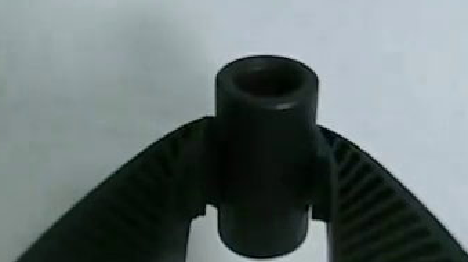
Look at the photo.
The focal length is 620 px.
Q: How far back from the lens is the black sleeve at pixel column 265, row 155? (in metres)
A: 0.119
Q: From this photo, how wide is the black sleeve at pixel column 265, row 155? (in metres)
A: 0.022
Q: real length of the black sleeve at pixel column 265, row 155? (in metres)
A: 0.043
